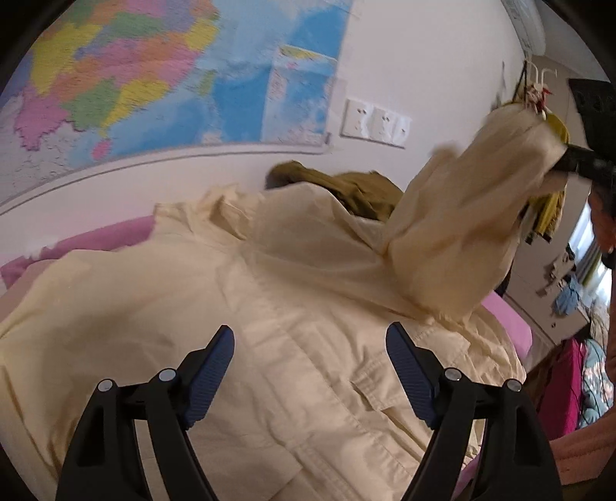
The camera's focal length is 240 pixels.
Question: Where along the depth axis is the surface at x=285, y=205, counting from the camera in cm? Format: JSON
Answer: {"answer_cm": 35.6}

Question: In this picture, how far from the camera is the surface at x=332, y=80 in cm? Format: JSON
Answer: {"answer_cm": 35.5}

Question: How far is the cream shirt located at x=270, y=308 to the surface at x=334, y=308 in cm? Format: JSON
Answer: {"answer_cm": 8.2}

Question: please estimate depth for the cream shirt located at x=270, y=308
(Unit: cm) Format: JSON
Answer: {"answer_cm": 28.4}

